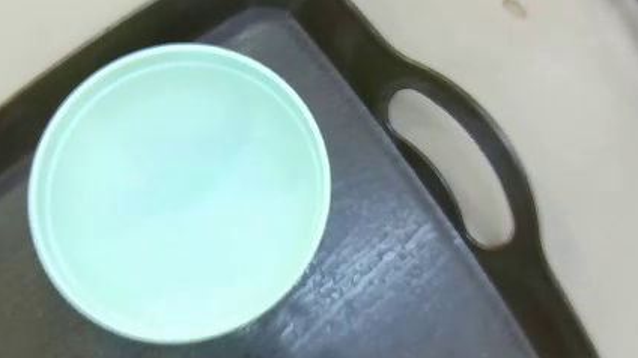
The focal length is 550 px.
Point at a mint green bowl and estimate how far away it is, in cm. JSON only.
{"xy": [179, 214], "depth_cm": 21.3}
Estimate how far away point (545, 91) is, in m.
0.253
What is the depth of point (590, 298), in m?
0.242
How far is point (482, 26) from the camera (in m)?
0.257
